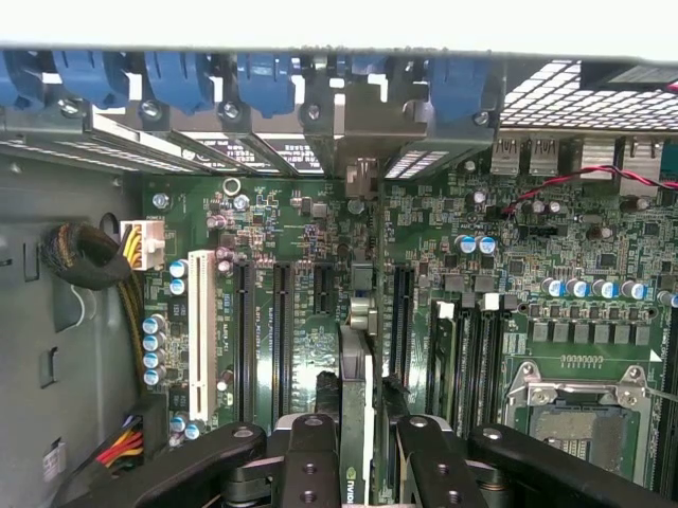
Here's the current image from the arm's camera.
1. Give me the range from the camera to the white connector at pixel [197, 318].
0.207 metres
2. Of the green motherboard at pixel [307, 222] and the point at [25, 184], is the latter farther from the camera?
No
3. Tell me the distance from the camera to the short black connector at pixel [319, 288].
0.213 metres
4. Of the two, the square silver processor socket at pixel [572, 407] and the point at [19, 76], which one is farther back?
The square silver processor socket at pixel [572, 407]
